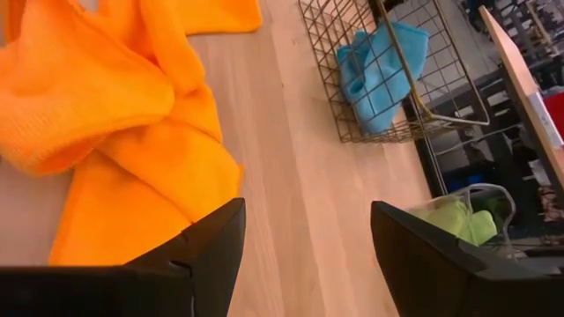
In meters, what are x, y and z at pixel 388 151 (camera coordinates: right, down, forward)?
(0.164, -0.015, 0.451)

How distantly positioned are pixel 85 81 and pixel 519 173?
105.88 inches

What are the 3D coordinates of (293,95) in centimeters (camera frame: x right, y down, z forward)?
(1.2, -8.0, 35.3)

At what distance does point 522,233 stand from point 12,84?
2.808 m

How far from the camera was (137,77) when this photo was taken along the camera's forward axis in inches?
7.40

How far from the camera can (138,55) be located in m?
0.194

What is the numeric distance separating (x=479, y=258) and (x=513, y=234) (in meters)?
2.743

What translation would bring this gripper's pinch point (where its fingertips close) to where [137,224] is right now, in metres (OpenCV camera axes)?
(-0.096, 0.019, 0.057)

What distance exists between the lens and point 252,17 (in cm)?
33.6

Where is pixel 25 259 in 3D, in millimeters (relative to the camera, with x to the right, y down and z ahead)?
(-144, 55, 158)

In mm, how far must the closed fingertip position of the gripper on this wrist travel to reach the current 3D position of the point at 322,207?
214

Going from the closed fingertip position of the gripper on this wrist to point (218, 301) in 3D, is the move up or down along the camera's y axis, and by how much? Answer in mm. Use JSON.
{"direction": "down", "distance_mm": 19}

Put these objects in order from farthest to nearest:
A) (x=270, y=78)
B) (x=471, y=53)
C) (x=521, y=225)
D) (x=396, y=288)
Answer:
(x=471, y=53)
(x=521, y=225)
(x=270, y=78)
(x=396, y=288)

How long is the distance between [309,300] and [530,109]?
1813 mm

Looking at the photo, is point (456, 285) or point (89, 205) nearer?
point (456, 285)

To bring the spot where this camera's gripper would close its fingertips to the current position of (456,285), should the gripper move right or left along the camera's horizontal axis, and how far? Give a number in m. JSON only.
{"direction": "right", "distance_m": 0.027}

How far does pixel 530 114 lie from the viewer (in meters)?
1.496

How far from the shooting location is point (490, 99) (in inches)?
90.95

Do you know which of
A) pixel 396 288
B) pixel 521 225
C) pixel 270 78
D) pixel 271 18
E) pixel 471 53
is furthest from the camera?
pixel 471 53

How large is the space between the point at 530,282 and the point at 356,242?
0.300m

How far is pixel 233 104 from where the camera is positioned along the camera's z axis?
0.288 m

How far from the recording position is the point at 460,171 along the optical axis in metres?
2.290

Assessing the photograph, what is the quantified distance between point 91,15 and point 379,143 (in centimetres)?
38.1

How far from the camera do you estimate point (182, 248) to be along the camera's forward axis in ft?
0.215

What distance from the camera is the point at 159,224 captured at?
0.563 feet

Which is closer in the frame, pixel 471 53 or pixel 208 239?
pixel 208 239

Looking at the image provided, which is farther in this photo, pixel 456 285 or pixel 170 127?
pixel 170 127
